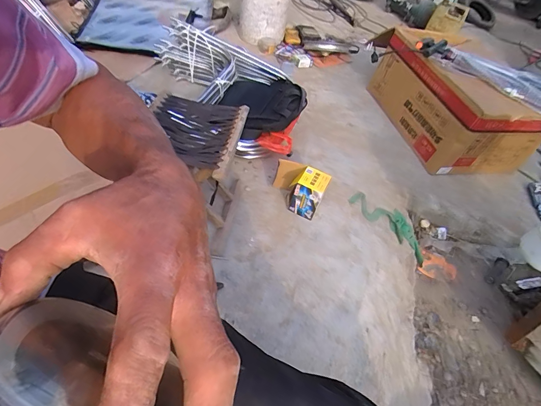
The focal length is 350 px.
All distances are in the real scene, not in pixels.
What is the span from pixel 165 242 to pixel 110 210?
0.037 meters

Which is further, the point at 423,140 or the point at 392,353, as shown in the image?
the point at 423,140

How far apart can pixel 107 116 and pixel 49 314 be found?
17.6 cm

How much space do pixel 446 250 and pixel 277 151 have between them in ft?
2.641

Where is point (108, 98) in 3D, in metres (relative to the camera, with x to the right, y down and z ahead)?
(-0.145, -0.093, 0.310)

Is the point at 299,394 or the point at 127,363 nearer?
the point at 127,363

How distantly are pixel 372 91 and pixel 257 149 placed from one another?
1007 millimetres

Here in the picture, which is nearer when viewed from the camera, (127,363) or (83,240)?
(127,363)

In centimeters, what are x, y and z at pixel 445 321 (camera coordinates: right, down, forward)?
(59.3, 40.3, 117.5)

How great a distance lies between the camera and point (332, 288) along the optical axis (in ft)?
3.067

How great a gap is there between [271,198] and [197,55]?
82.6 centimetres

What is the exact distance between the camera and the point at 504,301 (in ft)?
4.123

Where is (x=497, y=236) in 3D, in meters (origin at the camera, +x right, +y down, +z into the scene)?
(0.920, 0.137, 1.405)

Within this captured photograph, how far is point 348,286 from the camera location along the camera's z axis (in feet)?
3.112

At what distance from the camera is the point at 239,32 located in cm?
228.7

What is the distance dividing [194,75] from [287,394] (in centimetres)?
159.3

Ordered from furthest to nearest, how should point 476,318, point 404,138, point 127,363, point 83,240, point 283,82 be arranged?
point 404,138 → point 283,82 → point 476,318 → point 83,240 → point 127,363

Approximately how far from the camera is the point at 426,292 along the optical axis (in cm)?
124.6

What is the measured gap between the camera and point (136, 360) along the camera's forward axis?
0.444 ft

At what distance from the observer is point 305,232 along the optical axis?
1073 mm

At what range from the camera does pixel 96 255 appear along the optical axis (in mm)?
178

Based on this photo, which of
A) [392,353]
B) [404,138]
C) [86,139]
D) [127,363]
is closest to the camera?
[127,363]

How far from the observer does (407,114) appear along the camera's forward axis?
5.121ft
